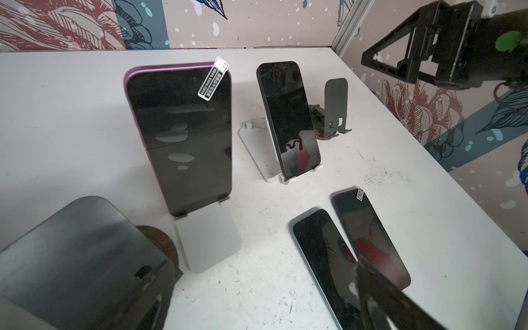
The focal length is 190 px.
Does the purple-edged phone at (184, 124) measure wider than 5 in across? Return a boolean.
false

How far does the camera sit from the sticker at (219, 69) in inches?
5.3 in

Checking: how far is the black phone at (279, 78) from my camera right now in inches?
9.8 in

depth from camera for the white stand at (208, 230)
(in inches)
9.3 in

